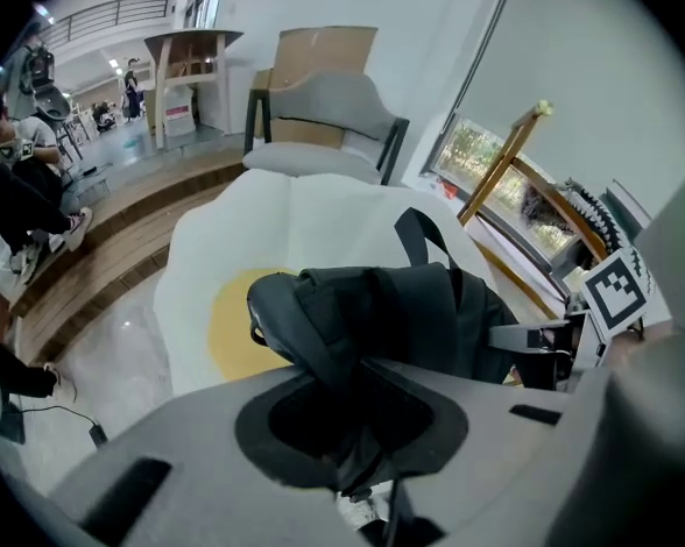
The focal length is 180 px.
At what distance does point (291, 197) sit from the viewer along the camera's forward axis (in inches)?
17.18

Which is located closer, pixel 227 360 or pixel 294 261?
pixel 227 360

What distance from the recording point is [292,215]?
0.453 m

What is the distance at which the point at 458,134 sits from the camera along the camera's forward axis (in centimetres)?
63.1

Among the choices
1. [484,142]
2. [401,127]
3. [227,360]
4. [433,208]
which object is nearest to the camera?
[227,360]

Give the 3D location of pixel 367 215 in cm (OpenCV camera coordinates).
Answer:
(6.4, -14.8, 43.4)

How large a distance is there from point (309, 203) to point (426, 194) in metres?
0.302

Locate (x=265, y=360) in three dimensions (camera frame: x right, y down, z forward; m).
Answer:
(-0.163, 0.183, 0.332)

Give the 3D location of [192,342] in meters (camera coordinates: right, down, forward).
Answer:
(-0.346, 0.160, 0.320)

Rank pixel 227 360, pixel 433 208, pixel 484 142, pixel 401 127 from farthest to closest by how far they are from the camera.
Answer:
pixel 484 142
pixel 401 127
pixel 433 208
pixel 227 360

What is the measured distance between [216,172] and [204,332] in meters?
0.945

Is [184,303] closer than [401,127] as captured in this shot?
Yes

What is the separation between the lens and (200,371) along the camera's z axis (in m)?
0.300

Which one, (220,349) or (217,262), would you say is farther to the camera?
(217,262)

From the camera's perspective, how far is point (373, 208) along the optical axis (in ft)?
1.404

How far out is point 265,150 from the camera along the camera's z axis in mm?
466

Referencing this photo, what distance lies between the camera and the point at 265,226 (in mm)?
442

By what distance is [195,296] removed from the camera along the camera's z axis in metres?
0.362

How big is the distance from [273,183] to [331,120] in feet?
1.560

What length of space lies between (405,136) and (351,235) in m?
0.502

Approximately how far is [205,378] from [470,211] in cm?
73.7

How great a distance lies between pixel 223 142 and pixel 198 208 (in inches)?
39.95

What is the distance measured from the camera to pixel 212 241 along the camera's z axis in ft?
1.309
